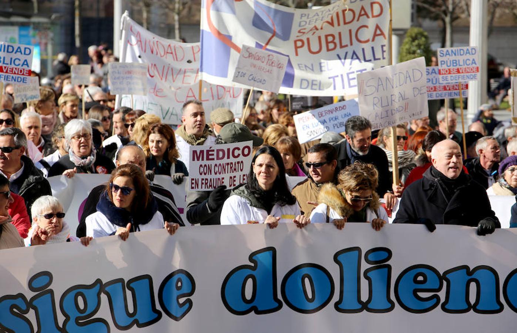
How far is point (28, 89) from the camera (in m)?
19.62
